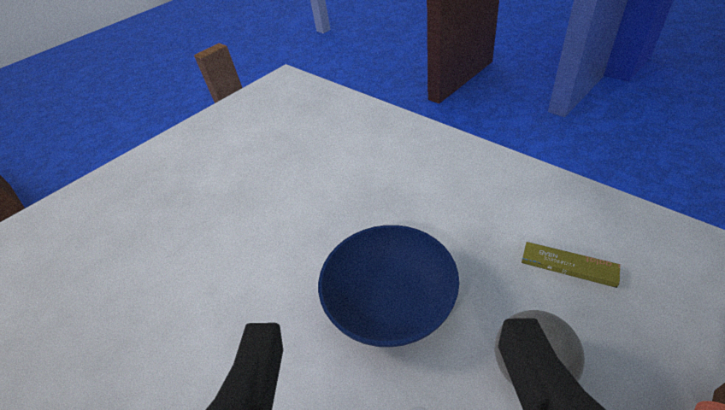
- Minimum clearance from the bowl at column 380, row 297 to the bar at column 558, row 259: 6.9 cm
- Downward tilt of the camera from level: 45°
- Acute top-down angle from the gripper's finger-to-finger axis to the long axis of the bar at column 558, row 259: 26°
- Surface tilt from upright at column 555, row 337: 79°
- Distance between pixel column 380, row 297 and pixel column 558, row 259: 16.0 cm
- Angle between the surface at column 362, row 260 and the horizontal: 39°
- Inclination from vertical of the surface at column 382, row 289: 90°
